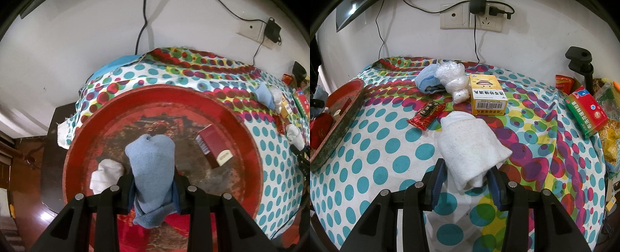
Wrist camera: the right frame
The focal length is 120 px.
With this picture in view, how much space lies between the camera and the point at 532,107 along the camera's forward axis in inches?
7.89

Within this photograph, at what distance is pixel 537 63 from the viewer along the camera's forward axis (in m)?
0.25

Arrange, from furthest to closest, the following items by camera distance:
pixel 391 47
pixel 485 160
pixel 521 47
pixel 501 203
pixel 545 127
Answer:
pixel 391 47 > pixel 521 47 > pixel 545 127 > pixel 485 160 > pixel 501 203

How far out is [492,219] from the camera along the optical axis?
0.09 m

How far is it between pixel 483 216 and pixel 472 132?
3.23 inches

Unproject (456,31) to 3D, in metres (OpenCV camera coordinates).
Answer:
(-0.024, -0.280, 0.244)

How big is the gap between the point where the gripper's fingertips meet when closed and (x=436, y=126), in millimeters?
69

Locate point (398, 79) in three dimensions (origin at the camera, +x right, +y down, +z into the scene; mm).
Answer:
(-175, -137, 261)

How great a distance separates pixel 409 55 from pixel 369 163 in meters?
0.38

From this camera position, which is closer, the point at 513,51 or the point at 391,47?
the point at 513,51

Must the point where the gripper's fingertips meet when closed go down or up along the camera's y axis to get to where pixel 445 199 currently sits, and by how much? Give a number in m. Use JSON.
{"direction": "down", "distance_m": 0.030}

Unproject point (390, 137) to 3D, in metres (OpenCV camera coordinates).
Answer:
(-0.110, 0.008, 0.151)

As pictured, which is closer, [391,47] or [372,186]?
[372,186]

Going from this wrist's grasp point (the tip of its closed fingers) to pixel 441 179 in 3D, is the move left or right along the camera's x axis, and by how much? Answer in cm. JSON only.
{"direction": "left", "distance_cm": 2.1}

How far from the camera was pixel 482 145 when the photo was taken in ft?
0.31

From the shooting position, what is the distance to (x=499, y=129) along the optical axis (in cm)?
16.4

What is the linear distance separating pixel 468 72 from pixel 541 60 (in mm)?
214

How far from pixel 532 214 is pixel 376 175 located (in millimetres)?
188

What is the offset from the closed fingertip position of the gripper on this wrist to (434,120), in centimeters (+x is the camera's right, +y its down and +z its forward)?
(-4.5, -5.3, 4.3)

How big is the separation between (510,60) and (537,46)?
96 millimetres

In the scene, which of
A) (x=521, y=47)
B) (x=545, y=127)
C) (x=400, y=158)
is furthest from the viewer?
(x=521, y=47)

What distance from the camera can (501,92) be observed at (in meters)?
0.17

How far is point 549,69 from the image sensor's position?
0.25 m

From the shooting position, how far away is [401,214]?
0.291ft

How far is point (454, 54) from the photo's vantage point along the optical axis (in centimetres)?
30.4

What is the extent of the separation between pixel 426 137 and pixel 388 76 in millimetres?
298

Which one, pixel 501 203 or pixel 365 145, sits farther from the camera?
pixel 365 145
